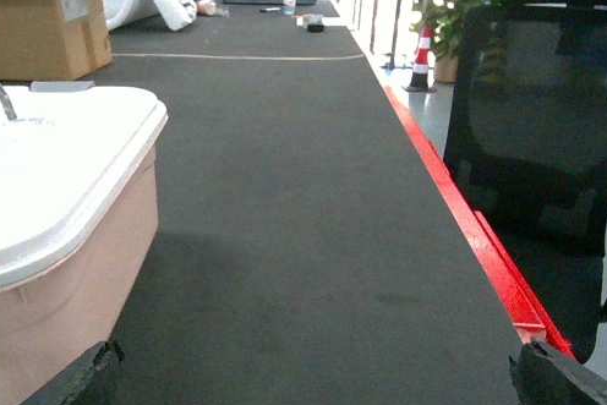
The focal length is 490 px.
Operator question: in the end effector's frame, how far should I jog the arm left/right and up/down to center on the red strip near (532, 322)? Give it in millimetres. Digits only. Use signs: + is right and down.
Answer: [+227, +215]
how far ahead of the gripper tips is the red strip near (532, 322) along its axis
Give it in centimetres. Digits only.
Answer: 27.8
